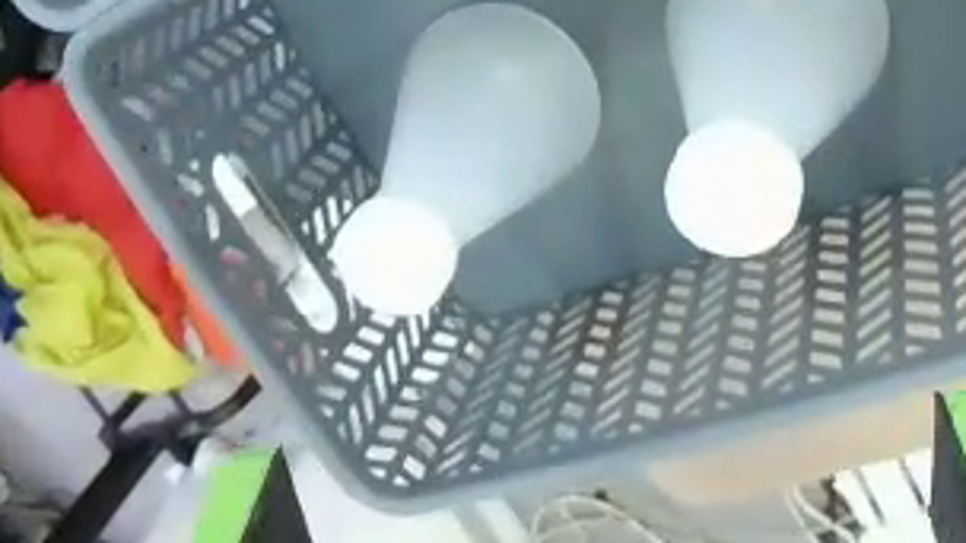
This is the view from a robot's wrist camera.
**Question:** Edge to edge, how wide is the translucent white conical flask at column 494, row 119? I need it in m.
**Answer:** Best guess: 0.06 m.

